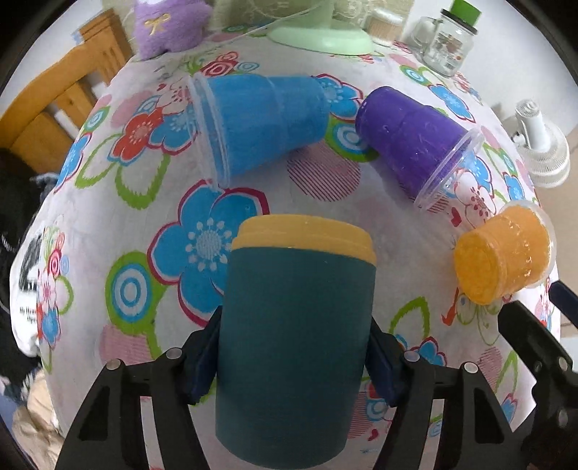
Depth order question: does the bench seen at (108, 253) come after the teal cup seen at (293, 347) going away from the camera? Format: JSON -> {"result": true}
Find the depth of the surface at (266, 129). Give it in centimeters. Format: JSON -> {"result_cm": 10.3}
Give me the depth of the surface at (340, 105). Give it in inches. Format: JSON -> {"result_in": 6.9}
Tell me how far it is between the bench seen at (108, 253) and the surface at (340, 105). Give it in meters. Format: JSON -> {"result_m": 0.239}
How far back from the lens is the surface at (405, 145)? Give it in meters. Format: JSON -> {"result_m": 0.113}
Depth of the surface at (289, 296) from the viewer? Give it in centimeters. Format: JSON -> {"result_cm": 7.0}
